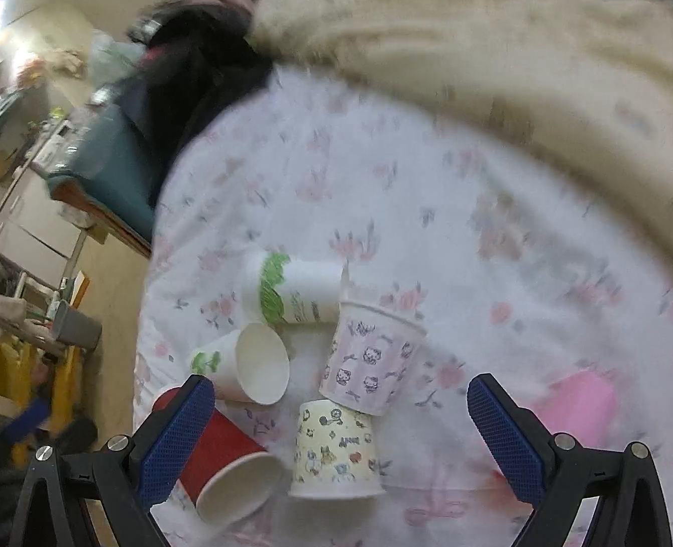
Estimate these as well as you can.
Find the distance between the spot at (580, 209) and the camera. Roughly is fine. Reply in plain English.
9 in.
Find the distance between the spot at (543, 304) and the camera. Roughly is fine. Reply in plain English.
9 in.
Find the distance between the spot at (199, 464) and the camera. Roughly is fine. Reply in plain English.
7 in.
Find the distance between the spot at (334, 235) and the camera. Roughly is fine. Reply in plain English.
13 in.
